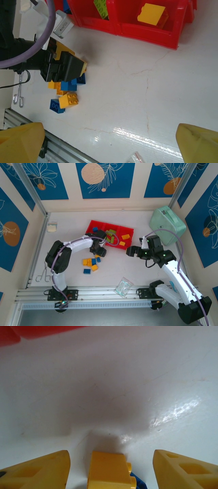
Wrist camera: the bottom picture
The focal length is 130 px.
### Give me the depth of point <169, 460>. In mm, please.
73

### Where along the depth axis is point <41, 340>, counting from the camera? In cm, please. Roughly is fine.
9

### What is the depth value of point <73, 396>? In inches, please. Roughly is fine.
4

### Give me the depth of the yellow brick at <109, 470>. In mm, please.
97

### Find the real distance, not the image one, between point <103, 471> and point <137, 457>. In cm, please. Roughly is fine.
4

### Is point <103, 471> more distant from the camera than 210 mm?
No.

